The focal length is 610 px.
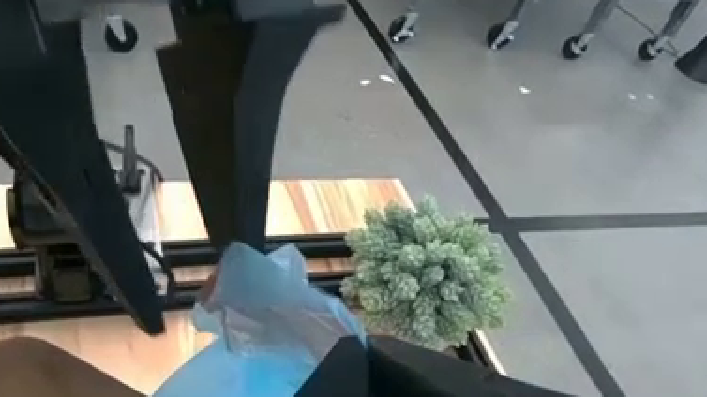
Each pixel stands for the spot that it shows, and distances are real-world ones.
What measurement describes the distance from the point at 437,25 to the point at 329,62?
32.44 inches

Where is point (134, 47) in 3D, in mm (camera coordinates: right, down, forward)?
(-841, -574, 2307)

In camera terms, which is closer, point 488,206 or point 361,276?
point 361,276

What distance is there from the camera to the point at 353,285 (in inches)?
21.45

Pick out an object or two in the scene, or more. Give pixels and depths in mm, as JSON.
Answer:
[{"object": "green fuzzy plant", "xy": [424, 270], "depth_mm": 522}]

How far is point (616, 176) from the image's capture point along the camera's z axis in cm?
252.8

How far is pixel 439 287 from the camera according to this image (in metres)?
0.525

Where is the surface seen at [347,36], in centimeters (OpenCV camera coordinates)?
(-3.5, -74.0, 287.8)

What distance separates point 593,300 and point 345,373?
6.583ft

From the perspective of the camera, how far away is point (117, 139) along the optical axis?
1890mm

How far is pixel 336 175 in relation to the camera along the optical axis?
2074mm

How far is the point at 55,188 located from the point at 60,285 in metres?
0.424

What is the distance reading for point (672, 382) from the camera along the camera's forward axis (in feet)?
5.700

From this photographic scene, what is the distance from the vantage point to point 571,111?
2.866 metres

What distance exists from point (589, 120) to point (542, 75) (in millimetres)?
367

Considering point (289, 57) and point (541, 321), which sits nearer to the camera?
point (289, 57)

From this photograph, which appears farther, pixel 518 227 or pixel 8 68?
pixel 518 227

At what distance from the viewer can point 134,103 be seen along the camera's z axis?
2042 millimetres
